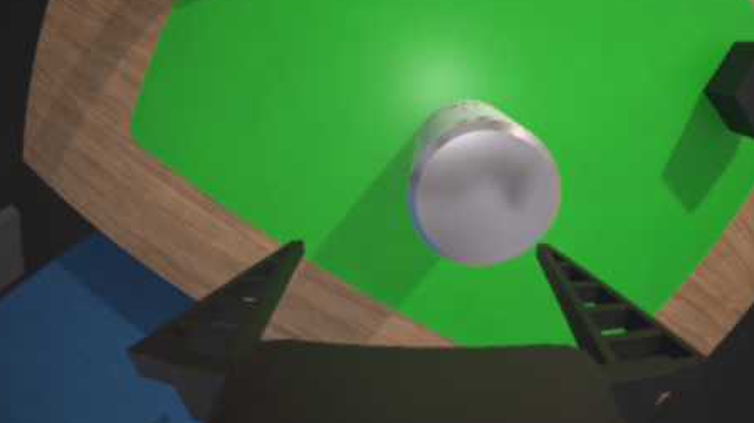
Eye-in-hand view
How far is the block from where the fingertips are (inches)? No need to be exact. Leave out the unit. 11
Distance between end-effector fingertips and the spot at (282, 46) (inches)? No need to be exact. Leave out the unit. 8
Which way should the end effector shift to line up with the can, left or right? right
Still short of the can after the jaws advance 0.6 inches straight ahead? Yep.
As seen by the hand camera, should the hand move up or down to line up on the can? up
